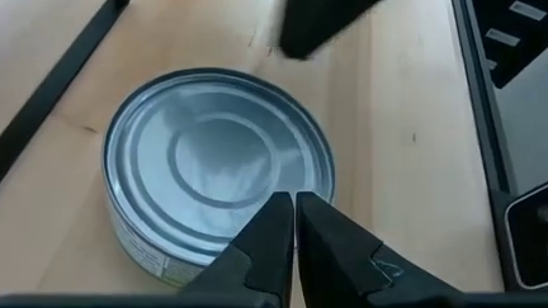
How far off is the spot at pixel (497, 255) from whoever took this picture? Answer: About 198mm.
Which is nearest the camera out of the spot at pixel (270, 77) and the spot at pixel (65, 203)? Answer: The spot at pixel (65, 203).
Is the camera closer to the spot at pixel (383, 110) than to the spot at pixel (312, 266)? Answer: No.
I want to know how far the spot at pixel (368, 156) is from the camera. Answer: About 210mm.
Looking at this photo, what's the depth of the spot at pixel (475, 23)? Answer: About 323mm.
